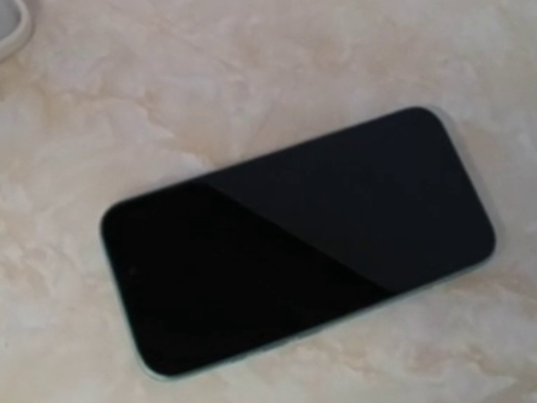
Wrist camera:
open gripper how much for the dark phone at pixel (241, 258)? No need to be exact. Tell me briefly.
Answer: Measured across, the dark phone at pixel (241, 258) comes to 7 cm.
Let me know the length of the dark phone at pixel (241, 258). No need to be exact. Tell me briefly.
Answer: The estimated length of the dark phone at pixel (241, 258) is 15 cm.
